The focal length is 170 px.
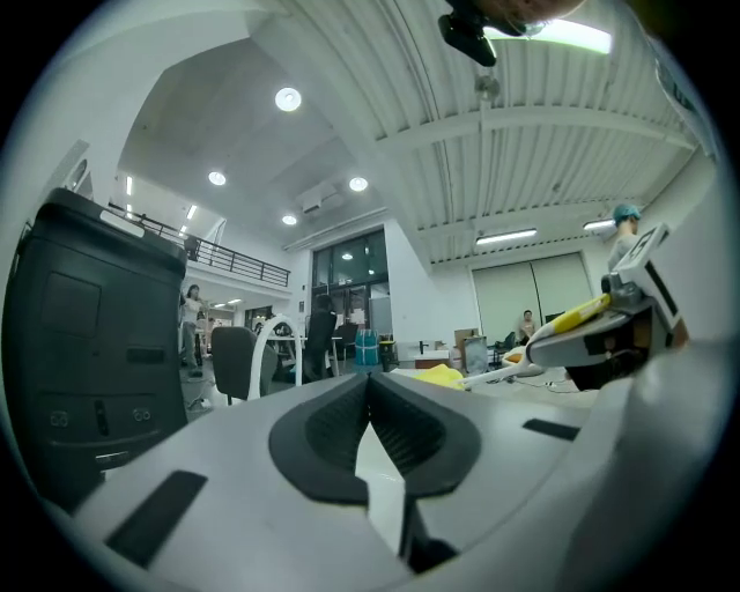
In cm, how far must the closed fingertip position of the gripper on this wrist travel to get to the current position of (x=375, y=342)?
433.3

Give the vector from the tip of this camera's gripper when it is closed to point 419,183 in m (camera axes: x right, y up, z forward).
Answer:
(0.682, 1.472, 1.936)

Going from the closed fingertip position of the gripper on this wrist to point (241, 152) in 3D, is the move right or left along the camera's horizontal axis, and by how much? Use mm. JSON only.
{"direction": "left", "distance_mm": 3079}

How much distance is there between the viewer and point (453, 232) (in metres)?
2.873

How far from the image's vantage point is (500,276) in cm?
412.0

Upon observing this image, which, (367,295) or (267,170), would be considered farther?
(367,295)

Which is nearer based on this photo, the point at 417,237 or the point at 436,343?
the point at 417,237

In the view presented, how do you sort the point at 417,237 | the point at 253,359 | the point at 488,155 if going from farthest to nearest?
the point at 417,237 > the point at 488,155 > the point at 253,359

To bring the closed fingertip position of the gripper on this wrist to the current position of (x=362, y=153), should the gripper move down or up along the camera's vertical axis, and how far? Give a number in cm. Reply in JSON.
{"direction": "up", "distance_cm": 133.9}

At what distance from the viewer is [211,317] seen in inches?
168.63

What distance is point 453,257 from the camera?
177.61 inches

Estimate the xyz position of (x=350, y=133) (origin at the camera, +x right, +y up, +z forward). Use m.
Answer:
(-0.136, 1.335, 1.182)

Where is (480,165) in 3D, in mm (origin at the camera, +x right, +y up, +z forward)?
(1404, 1542, 1657)

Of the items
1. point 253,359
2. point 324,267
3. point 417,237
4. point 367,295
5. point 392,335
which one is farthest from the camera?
point 324,267

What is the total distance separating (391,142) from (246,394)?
7.562 ft

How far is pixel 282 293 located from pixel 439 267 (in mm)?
5758

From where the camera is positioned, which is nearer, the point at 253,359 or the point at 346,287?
the point at 253,359

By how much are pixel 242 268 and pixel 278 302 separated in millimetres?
1903

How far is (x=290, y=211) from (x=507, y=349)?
24.479ft

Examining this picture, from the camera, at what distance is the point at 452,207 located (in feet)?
8.220

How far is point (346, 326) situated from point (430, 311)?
2.552 metres

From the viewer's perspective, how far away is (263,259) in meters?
5.956

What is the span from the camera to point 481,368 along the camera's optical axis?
3303 mm

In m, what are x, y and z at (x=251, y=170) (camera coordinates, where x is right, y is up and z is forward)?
(-3.074, 3.192, 3.587)

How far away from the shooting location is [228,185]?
3.736 m

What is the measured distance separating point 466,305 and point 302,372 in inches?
173.54

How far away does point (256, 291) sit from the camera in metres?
5.465
